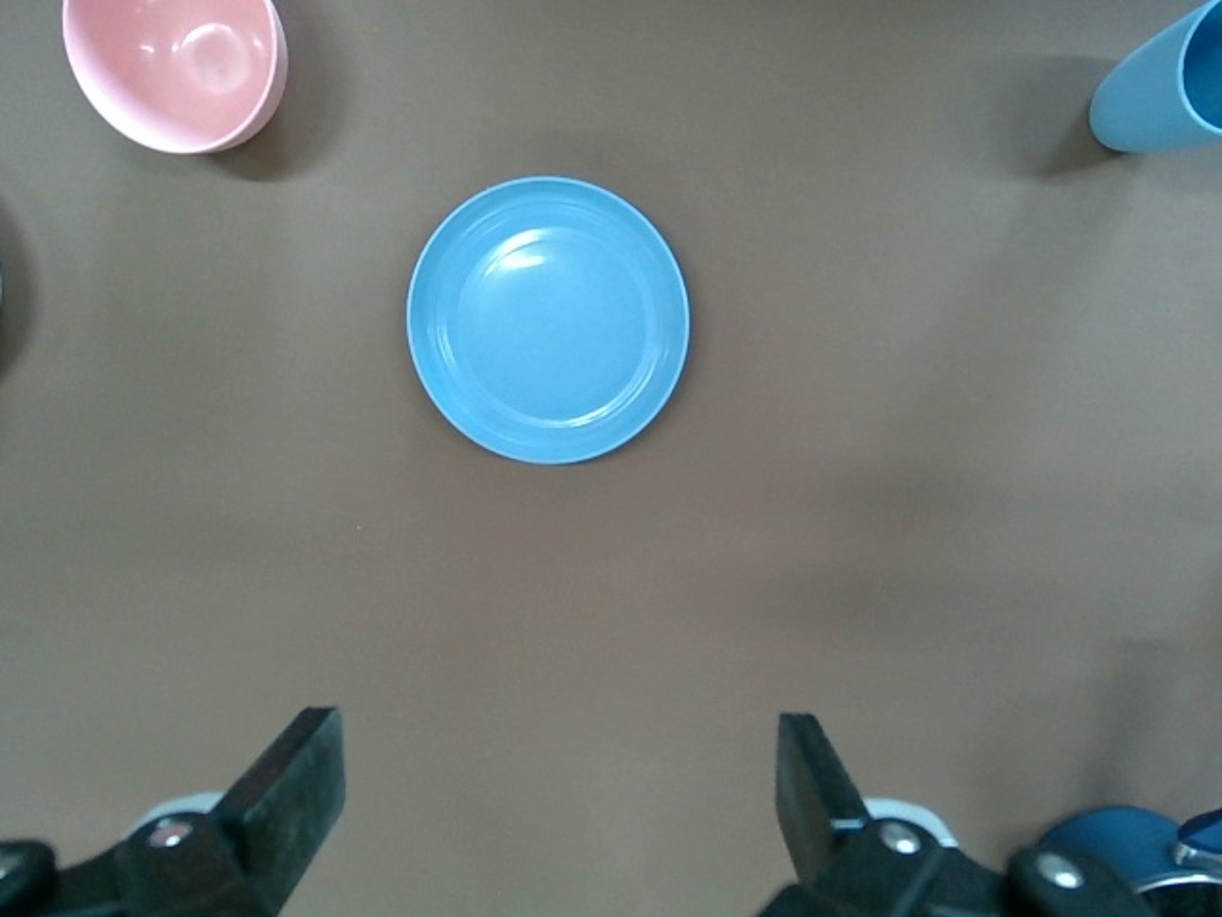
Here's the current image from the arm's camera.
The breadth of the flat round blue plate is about 20.1 cm.
